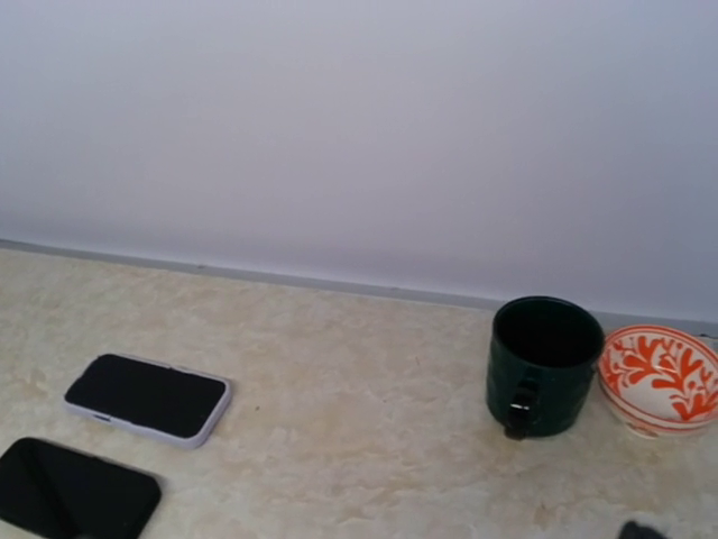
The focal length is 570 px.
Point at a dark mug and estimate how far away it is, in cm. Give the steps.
Location: (546, 343)
Edge pixels: (537, 436), (552, 297)
Size in the image = √((552 - 537)² + (436 - 297)²) = 140 px
True size ≈ 11.4 cm
Distance from the camera = focal length · true size / size in the image = 570 · 11.4 / 140 = 46.4 cm
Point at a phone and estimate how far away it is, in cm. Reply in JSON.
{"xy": [160, 401], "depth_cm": 48.1}
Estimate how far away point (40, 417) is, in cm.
47.9
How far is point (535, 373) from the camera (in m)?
0.397
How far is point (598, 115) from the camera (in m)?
0.488
